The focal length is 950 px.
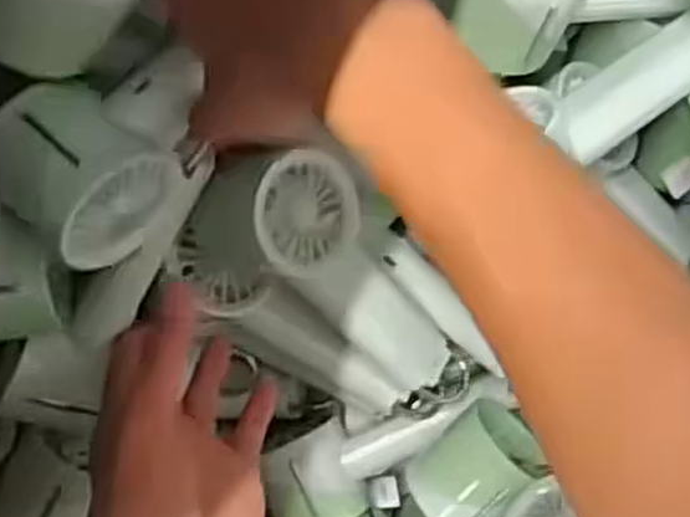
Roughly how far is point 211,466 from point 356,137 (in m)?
0.177

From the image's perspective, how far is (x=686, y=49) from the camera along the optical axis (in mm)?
459

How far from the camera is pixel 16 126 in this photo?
1.393ft

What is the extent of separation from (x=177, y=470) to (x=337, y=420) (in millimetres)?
227

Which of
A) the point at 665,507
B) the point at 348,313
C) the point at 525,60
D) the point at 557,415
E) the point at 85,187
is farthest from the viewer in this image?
the point at 348,313

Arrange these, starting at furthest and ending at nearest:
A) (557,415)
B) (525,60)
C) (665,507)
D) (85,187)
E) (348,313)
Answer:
(348,313), (525,60), (85,187), (557,415), (665,507)

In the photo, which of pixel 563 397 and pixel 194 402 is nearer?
pixel 563 397

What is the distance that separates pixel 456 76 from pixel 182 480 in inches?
7.90

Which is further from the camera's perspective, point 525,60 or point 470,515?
point 470,515

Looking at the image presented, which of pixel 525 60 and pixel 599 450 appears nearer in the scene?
pixel 599 450

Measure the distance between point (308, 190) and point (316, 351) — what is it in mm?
116

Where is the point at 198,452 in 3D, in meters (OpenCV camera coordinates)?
(-0.061, 0.083, 0.422)

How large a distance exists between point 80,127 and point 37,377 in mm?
148

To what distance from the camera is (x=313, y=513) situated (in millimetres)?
575

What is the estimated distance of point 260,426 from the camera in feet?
1.611

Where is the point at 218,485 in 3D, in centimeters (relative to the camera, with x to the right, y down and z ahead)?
(-5.3, 9.6, 42.0)

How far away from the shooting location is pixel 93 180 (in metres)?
0.406

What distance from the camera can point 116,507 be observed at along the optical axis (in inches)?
15.24

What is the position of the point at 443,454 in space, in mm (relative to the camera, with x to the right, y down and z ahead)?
(59, 116, 567)

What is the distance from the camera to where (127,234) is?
1.455 ft

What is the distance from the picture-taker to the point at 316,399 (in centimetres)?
63.8

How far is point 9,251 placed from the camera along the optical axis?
45.4 centimetres

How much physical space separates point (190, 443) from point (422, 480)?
0.625ft
